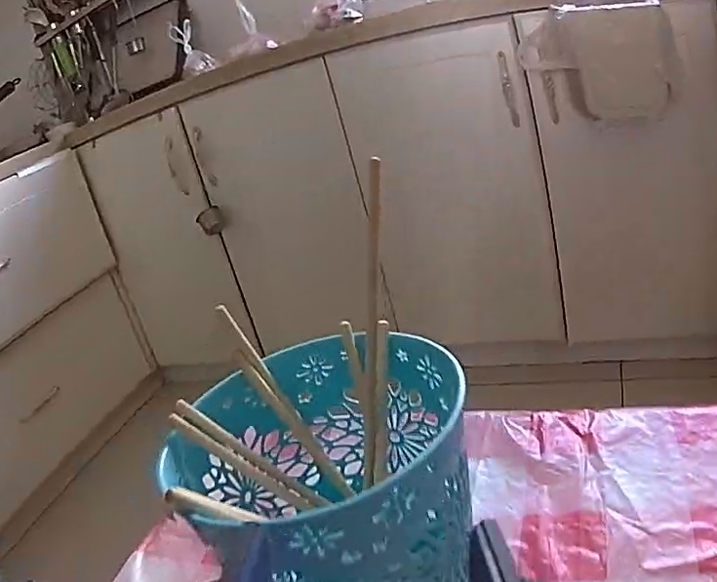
Depth-wise, which is further back, the tablecloth at pixel [664, 550] or the surface at [200, 30]?
Answer:
surface at [200, 30]
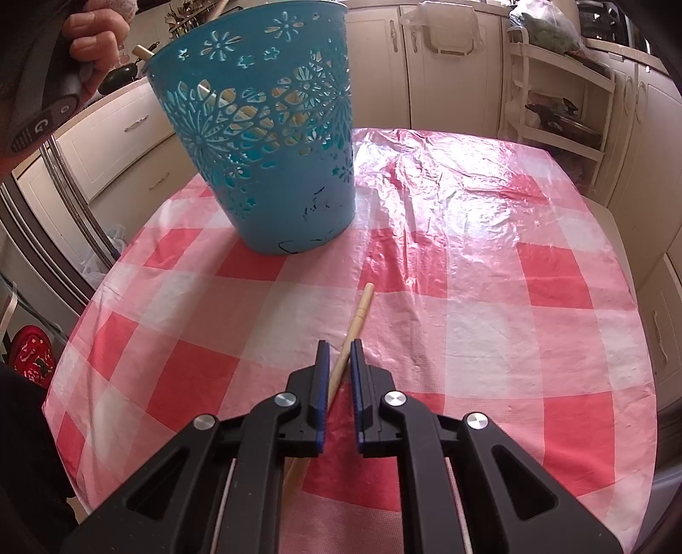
Depth-wise, which is further back, the red-and-white checked table at pixel [511, 264] or the teal perforated basket at pixel [272, 140]?
Answer:
red-and-white checked table
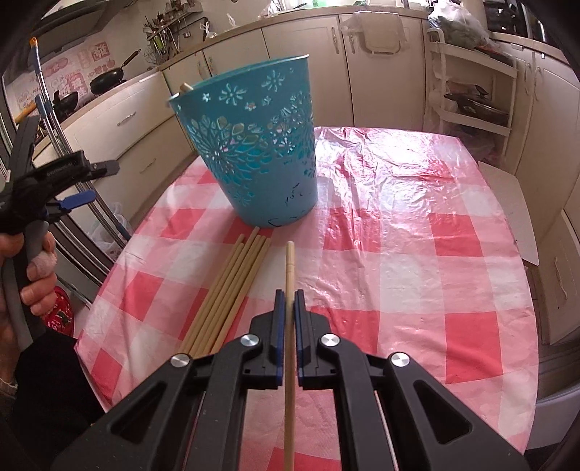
Depth-wise, which is further back, the single chopstick at pixel [290, 267] or the teal perforated bucket at pixel [257, 148]?
Answer:
teal perforated bucket
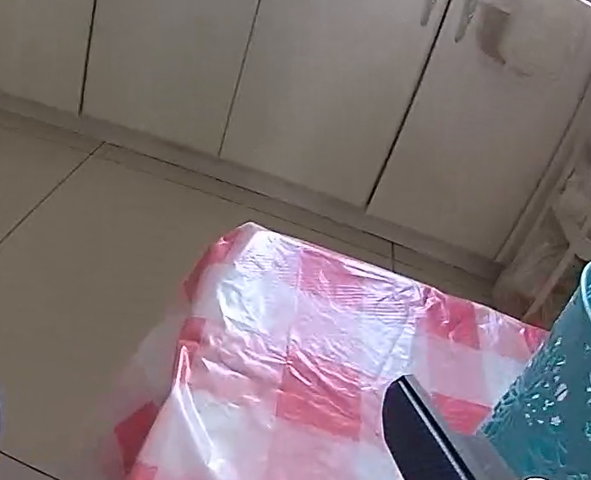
Depth-wise, which is further back, the surface at [370, 460] or the surface at [388, 31]?
Answer:
surface at [388, 31]
